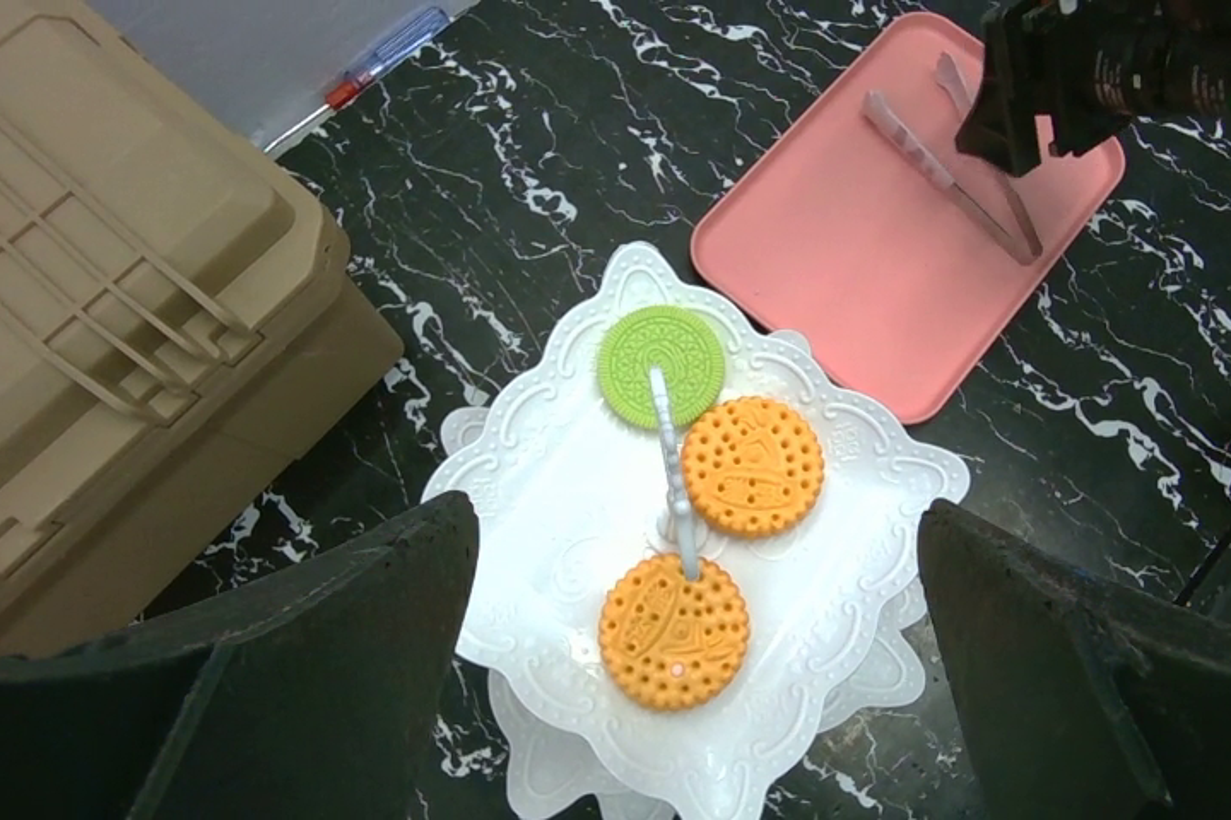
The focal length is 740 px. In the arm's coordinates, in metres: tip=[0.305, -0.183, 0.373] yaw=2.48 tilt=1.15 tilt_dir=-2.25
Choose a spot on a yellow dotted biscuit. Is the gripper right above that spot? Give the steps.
Yellow dotted biscuit: pixel (672, 619)
Going straight down, the gripper lands at: (683, 548)
Error right in the picture: about -0.003 m
Error up in the picture: about -0.022 m
Picture right, in the arm's axes = (cos(yaw), sin(yaw)) = (cos(2.48), sin(2.48)) = (-0.789, 0.614)
Picture up, in the arm's axes = (-sin(yaw), cos(yaw)) = (-0.614, -0.789)
Move = error right * picture right + error up * picture up = -0.003 * (-0.789, 0.614) + (-0.022) * (-0.614, -0.789) = (0.016, 0.016) m
Goal = tip + move = (0.305, -0.183) + (0.016, 0.016) = (0.321, -0.167) m
Distance to move = sqrt(0.016^2 + 0.016^2) = 0.023 m
Lined up (within 0.02 m)? 0.023 >= 0.02, so no
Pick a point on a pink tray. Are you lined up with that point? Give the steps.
Pink tray: pixel (843, 251)
Going straight down, the gripper lands at: (683, 548)
Error right in the picture: about 0.123 m
Error up in the picture: about 0.245 m
Picture right, in the arm's axes = (cos(yaw), sin(yaw)) = (cos(2.48), sin(2.48)) = (-0.789, 0.614)
Picture up, in the arm's axes = (-sin(yaw), cos(yaw)) = (-0.614, -0.789)
Move = error right * picture right + error up * picture up = 0.123 * (-0.789, 0.614) + 0.245 * (-0.614, -0.789) = (-0.247, -0.118) m
Goal = tip + move = (0.305, -0.183) + (-0.247, -0.118) = (0.058, -0.301) m
Distance to move = sqrt((-0.247)^2 + (-0.118)^2) = 0.274 m
Lined up (within 0.02 m)? 0.274 >= 0.02, so no
